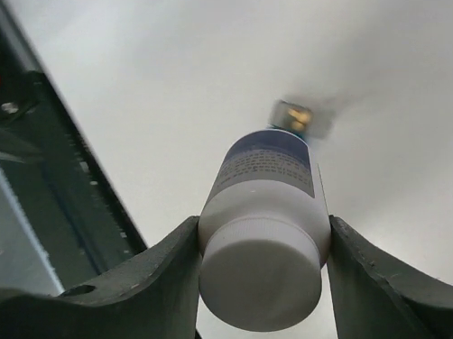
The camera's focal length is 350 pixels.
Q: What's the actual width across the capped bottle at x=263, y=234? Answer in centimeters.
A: 4.6 centimeters
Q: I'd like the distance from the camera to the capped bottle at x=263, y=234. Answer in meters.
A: 0.101 meters
